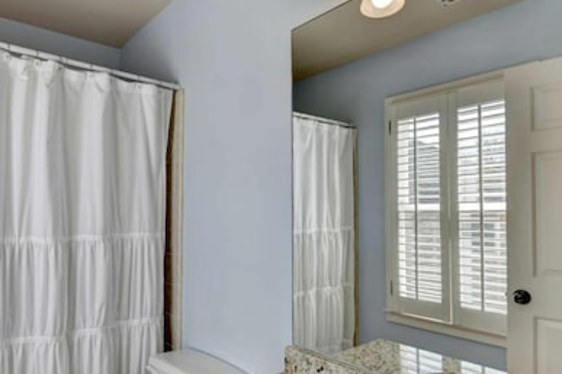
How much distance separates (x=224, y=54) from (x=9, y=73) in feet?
2.68

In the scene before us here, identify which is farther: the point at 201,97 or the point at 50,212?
the point at 201,97

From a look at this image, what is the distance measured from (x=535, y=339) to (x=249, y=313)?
2.69ft

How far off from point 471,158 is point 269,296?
720 mm

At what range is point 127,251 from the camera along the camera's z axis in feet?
5.25

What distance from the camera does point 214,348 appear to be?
4.95 ft

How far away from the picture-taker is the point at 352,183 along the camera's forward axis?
1.15 meters

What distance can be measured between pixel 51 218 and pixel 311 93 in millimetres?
1048

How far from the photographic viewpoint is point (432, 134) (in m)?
0.99

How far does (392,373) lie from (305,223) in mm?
458

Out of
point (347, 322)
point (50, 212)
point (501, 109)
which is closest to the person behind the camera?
point (501, 109)

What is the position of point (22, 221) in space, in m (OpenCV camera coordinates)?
(-0.97, 0.13, 1.31)

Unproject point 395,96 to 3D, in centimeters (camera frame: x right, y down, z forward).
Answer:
(28, -23, 108)

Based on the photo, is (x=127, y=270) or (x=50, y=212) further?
(x=127, y=270)

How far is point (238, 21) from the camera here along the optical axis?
4.85 feet

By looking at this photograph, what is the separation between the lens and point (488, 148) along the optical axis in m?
0.90

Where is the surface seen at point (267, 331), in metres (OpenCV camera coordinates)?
(-0.05, 0.49, 1.30)

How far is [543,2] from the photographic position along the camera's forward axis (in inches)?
33.9

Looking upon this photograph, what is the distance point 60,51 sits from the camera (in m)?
2.07

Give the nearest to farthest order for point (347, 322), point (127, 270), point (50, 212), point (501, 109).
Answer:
point (501, 109), point (347, 322), point (50, 212), point (127, 270)

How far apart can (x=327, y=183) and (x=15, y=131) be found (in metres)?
1.15

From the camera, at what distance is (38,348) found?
1302 millimetres

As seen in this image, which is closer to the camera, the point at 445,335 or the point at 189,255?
the point at 445,335
